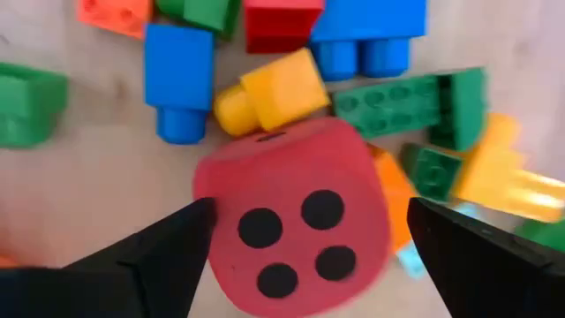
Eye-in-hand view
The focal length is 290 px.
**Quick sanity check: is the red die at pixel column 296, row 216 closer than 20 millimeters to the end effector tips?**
yes

